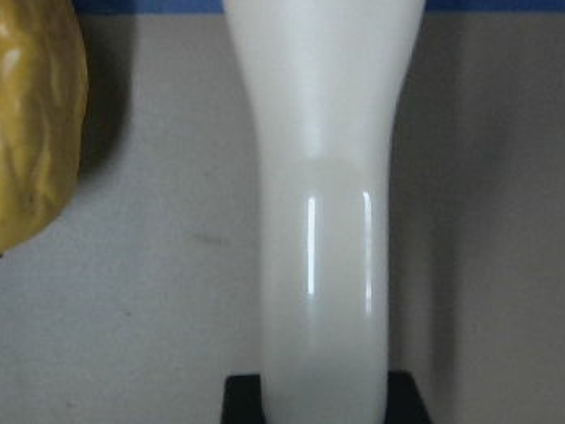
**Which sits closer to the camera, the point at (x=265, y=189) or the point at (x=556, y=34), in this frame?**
the point at (x=265, y=189)

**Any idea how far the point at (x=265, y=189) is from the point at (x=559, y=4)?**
130 mm

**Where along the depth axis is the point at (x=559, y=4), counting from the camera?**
212 mm

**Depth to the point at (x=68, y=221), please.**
225 mm

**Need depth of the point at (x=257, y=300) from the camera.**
232 mm

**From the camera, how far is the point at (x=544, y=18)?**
213 mm

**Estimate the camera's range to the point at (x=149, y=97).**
216 mm

